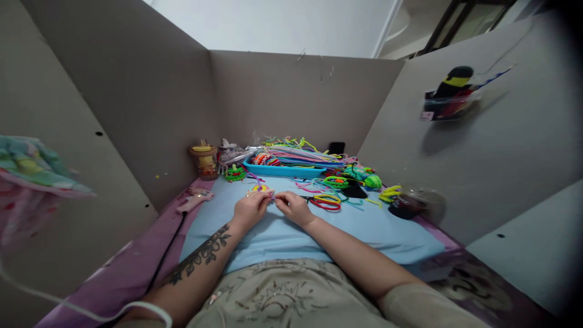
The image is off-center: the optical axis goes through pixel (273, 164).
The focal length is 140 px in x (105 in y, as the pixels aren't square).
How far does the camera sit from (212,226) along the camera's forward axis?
14.58 inches

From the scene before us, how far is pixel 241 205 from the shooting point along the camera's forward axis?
0.347 meters

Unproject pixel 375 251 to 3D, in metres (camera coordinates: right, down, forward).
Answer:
(0.210, 0.237, 0.294)

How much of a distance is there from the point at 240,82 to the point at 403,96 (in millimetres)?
669

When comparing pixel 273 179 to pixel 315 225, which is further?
pixel 273 179

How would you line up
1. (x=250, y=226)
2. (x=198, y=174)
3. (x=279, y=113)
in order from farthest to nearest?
(x=279, y=113) → (x=198, y=174) → (x=250, y=226)

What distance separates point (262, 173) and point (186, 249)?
39.9 centimetres

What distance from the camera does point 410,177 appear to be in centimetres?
50.2

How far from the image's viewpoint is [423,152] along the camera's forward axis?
0.463 m

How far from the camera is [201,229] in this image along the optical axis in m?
0.359

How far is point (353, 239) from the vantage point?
0.310 metres

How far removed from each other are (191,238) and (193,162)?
1.077ft

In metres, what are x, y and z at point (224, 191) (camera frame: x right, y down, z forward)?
(-0.169, 0.127, 0.500)

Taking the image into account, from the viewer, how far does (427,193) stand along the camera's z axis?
41.0cm

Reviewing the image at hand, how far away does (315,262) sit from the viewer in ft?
0.967

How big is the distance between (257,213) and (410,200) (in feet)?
1.440

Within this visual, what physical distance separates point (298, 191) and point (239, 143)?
481 mm

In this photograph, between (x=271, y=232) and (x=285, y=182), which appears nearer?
(x=271, y=232)

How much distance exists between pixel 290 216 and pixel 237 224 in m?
0.125

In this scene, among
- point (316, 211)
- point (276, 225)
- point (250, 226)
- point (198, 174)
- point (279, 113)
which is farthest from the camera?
point (279, 113)

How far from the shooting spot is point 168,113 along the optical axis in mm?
562

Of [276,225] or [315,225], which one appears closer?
[315,225]

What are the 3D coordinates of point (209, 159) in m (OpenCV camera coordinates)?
(-0.232, -0.024, 0.522)
